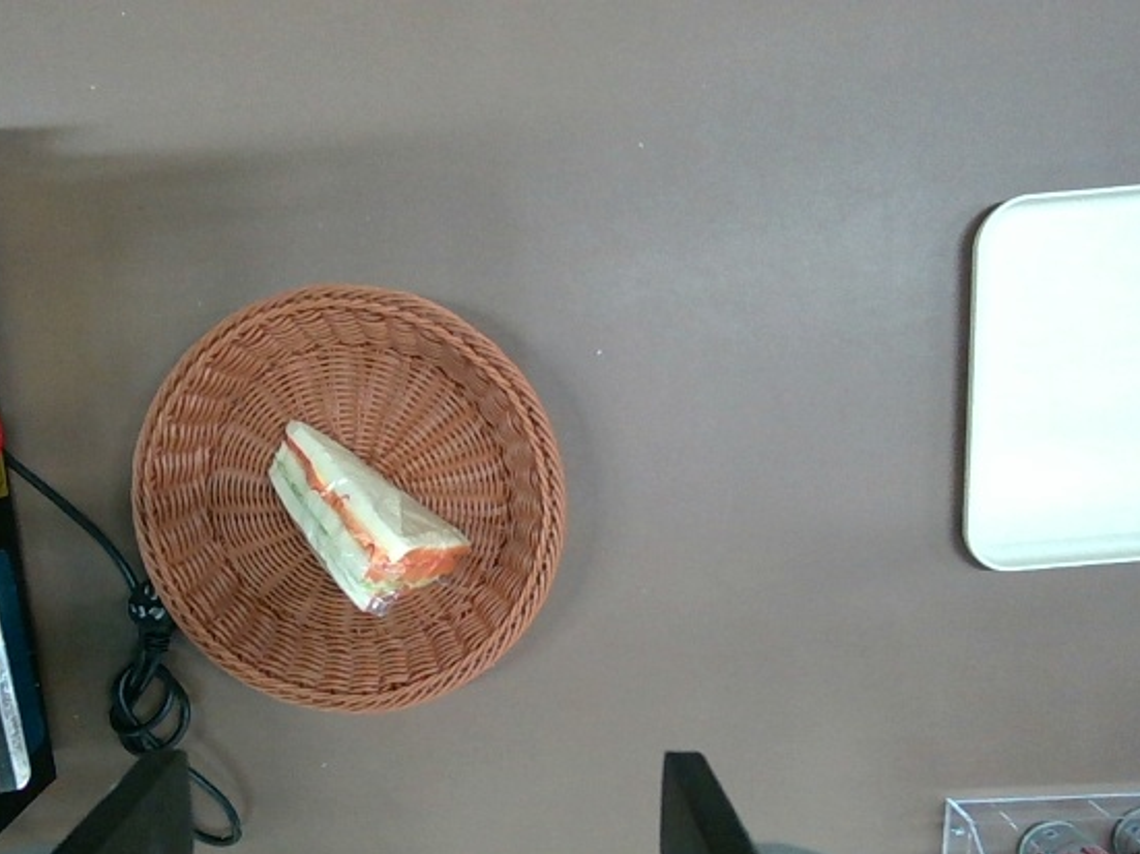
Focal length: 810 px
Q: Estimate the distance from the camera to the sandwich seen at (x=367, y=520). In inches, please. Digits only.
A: 19.1
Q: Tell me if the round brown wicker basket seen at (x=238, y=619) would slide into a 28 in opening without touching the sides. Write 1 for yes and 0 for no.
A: 1
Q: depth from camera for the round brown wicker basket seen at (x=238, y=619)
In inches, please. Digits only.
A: 22.8
